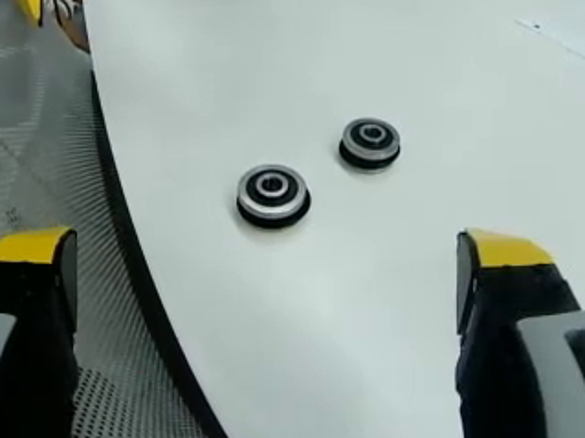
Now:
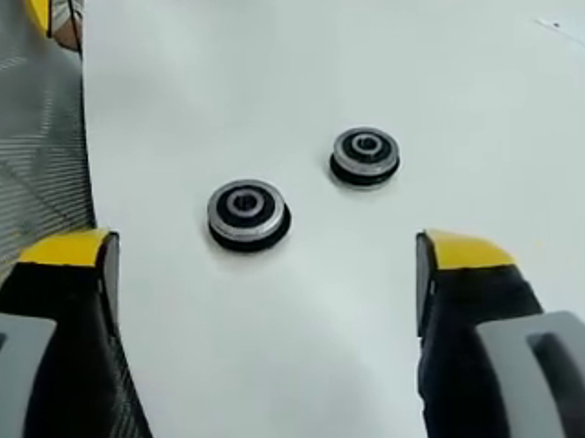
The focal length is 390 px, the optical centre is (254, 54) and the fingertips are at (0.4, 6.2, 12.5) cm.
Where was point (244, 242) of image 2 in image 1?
[271, 220]
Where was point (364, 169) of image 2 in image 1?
[370, 154]
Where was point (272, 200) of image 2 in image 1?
[295, 183]
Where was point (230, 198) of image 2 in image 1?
[258, 180]
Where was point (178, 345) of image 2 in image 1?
[221, 313]
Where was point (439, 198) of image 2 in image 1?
[443, 186]
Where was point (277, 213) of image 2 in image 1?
[300, 194]
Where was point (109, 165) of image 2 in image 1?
[133, 151]
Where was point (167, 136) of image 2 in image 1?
[186, 124]
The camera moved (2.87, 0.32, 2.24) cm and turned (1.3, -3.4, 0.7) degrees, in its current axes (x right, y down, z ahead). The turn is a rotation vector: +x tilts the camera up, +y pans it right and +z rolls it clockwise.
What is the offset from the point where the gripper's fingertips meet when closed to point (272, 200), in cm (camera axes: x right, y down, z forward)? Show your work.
Match in image 1: (295, 183)
Lens distortion: small
Without the rotation = (295, 183) rotated by (-1.3, 3.4, -0.7) degrees = (321, 193)
Shift in x = 321 − 272 = 49 px
Pixels from centre = 321 − 254 = 67 px
Depth = (focal length × move right − pixels from centre × move ahead) / shift = (390 × 2.87 − 67 × 2.24) / 49 = (1119.3 − 150.08) / 49 = 969.22 / 49 = 19.8 cm
Right of the camera ≈ 1.0 cm
Down from the camera ≈ 7.8 cm
From the fingertips = (right, down, depth) − fingertips = (1.0, 7.8, 19.8) − (0.4, 6.2, 12.5) = (0.6, 1.6, 7.3) cm
Between the fingers? no
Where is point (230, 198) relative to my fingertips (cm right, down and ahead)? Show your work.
Match in image 1: (258, 180)
Lens distortion: small
Without the rotation = (258, 180) rotated by (-1.3, 3.4, -0.7) degrees = (283, 190)
Shift in x = 283 − 230 = 53 px
Pixels from centre = 283 − 254 = 29 px
Depth = (focal length × move right − pixels from centre × move ahead) / shift = (390 × 2.87 − 29 × 2.24) / 53 = (1119.3 − 64.96) / 53 = 1054.34 / 53 = 19.9 cm
Right of the camera ≈ -1.3 cm
Down from the camera ≈ 7.8 cm
From the fingertips = (right, down, depth) − fingertips = (-1.3, 7.8, 19.9) − (0.4, 6.2, 12.5) = (-1.7, 1.6, 7.4) cm
Between the fingers? no
